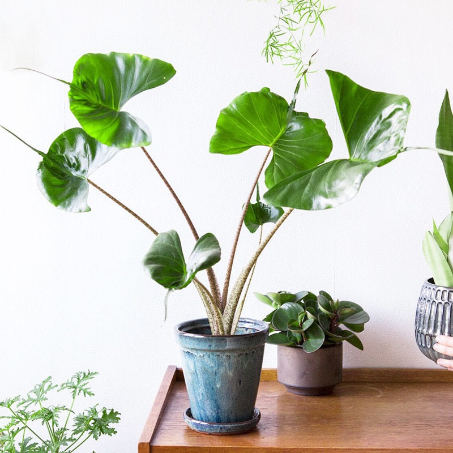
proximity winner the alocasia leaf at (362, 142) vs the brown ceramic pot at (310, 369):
the alocasia leaf
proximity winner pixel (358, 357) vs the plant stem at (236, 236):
the plant stem at (236, 236)
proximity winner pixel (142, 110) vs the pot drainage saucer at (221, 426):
the pot drainage saucer at (221, 426)
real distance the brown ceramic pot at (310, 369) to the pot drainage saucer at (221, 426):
0.9 feet
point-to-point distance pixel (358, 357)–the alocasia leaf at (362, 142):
2.3 feet
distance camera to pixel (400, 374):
6.9 feet
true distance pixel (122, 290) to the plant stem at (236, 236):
1.5 feet
